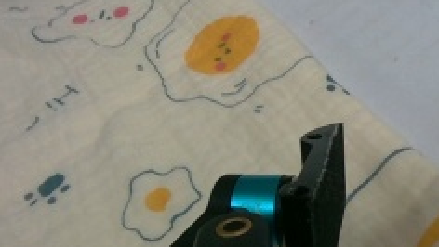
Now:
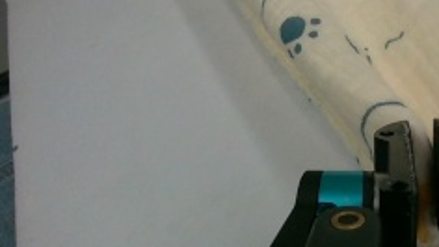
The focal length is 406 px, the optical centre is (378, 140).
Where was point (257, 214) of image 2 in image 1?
out of view
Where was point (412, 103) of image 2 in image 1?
hidden
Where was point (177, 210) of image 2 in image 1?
out of view
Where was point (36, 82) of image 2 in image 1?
out of view
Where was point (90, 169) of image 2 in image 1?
out of view
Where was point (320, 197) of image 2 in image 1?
on the gripper
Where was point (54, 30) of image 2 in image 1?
out of view
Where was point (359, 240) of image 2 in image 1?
on the gripper
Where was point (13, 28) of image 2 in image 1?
out of view
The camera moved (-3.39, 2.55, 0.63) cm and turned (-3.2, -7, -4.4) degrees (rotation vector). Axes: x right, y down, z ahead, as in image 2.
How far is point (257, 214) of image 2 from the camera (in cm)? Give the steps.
Match in image 1: out of view, so can't triangulate
Depth ≈ 13.3 cm
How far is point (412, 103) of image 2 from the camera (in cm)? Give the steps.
Match in image 1: hidden, so can't triangulate
Depth ≈ 13.1 cm
